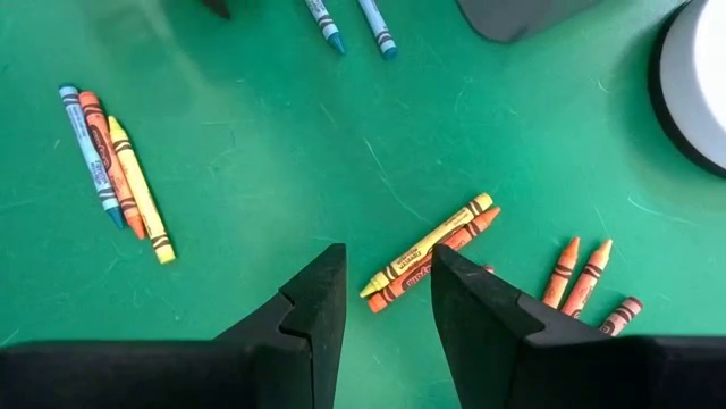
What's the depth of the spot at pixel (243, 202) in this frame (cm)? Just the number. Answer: 21.7
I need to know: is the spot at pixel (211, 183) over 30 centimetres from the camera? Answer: nope
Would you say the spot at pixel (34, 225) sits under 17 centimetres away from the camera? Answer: nope
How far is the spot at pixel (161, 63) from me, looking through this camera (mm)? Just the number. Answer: 224
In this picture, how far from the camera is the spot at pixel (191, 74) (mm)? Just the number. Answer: 224
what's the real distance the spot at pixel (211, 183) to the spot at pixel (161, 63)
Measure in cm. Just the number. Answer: 8.1
